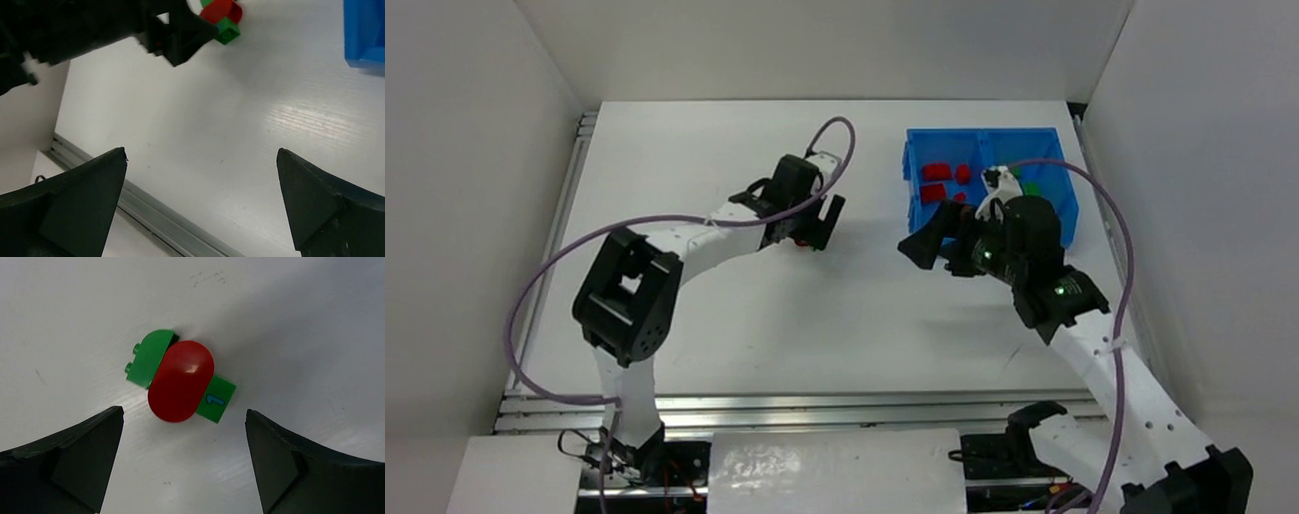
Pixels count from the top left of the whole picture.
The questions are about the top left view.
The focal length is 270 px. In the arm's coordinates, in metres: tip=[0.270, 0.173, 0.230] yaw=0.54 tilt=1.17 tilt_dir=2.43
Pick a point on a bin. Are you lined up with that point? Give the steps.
Bin: pixel (370, 28)
Spot straight below the gripper: (314, 163)
Offset right in the image ≈ 0.077 m
Offset up in the image ≈ 0.126 m
Image right, in the arm's axes = (cos(yaw), sin(yaw)) = (cos(0.54), sin(0.54)) = (0.858, 0.514)
Image up, in the arm's axes = (-sin(yaw), cos(yaw)) = (-0.514, 0.858)
Move = offset right × image right + offset up × image up = 0.077 × (0.858, 0.514) + 0.126 × (-0.514, 0.858) = (0.001, 0.148) m
Target = tip + move = (0.270, 0.173) + (0.001, 0.148) = (0.271, 0.321) m
Distance to move = √(0.001² + 0.148²) = 0.148 m
Lined up (within 0.02 m)? 0.148 ≥ 0.02, so no
